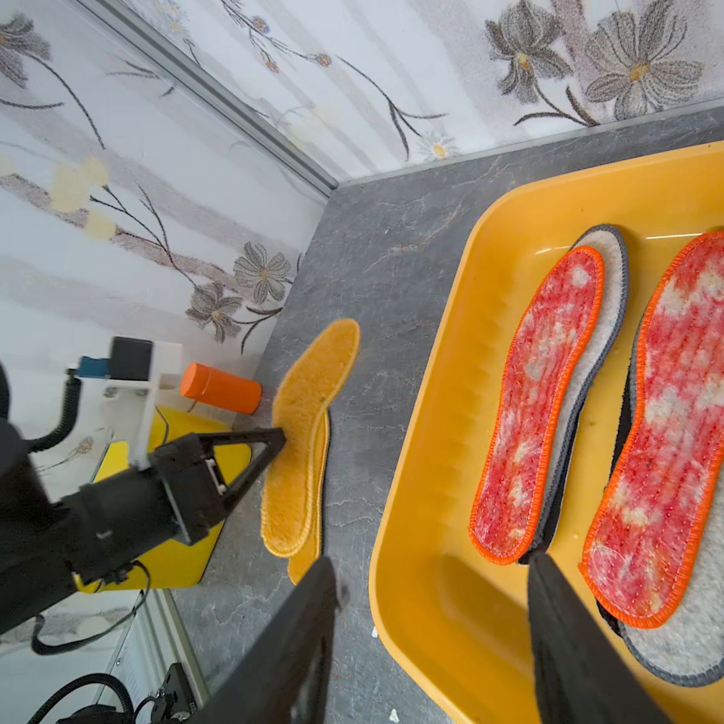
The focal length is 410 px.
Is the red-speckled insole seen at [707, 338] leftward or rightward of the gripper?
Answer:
The red-speckled insole seen at [707, 338]? right.
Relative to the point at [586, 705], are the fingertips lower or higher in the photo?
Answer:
In the photo, the fingertips appear higher than the point at [586, 705].
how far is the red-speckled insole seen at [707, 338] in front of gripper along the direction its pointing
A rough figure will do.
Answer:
Estimated 18 centimeters.
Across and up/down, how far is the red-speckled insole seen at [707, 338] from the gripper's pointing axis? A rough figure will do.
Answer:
It's 18 centimeters to the right and 2 centimeters down in the gripper's frame.
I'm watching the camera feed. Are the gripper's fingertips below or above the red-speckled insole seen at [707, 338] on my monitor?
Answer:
In the picture, the gripper's fingertips are below the red-speckled insole seen at [707, 338].
